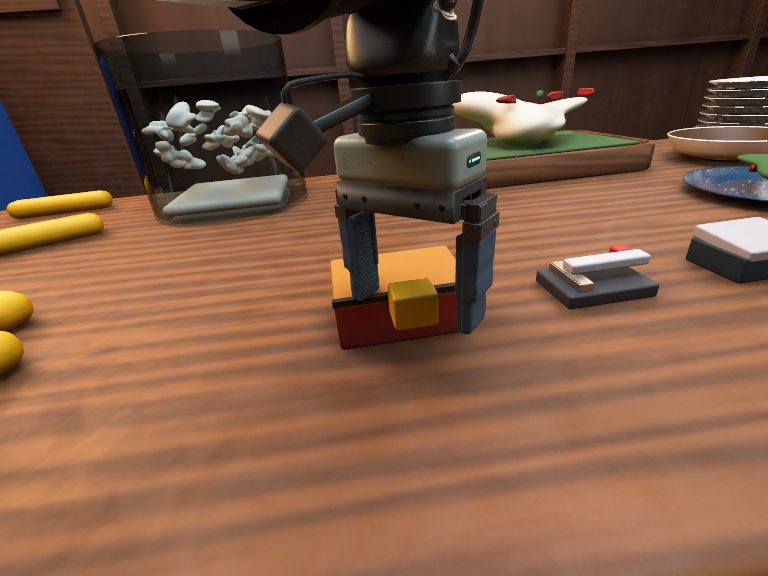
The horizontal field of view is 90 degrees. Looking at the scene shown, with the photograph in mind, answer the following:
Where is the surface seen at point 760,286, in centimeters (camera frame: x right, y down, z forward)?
(40.0, -0.2, 40.7)

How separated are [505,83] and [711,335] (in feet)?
6.39

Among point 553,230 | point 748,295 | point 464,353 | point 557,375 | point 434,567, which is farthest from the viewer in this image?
point 553,230

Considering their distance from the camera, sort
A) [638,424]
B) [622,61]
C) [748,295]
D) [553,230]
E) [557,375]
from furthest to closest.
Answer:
[622,61]
[553,230]
[748,295]
[557,375]
[638,424]

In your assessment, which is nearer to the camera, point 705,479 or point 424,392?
point 705,479

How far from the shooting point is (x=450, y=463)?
247 mm

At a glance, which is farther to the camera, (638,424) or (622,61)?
(622,61)

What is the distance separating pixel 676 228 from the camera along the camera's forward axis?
565 mm

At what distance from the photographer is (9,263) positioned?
651 mm

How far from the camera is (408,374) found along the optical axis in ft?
1.07

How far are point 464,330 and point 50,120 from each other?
2.02 metres

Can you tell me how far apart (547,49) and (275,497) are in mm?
2284

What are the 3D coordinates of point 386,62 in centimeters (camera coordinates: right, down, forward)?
(0.1, -12.2, 20.7)

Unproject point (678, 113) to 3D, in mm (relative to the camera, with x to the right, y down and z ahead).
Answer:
(1646, -976, 2141)

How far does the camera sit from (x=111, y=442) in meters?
0.28

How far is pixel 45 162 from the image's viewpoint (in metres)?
1.61

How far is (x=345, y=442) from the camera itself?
0.879 ft

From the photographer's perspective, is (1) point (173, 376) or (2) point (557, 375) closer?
(2) point (557, 375)

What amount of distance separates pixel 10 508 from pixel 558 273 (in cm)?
49.1

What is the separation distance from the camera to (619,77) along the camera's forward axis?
2005mm

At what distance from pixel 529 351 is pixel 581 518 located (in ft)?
0.49

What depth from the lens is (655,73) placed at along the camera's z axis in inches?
79.66

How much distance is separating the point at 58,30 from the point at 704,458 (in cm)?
212.9
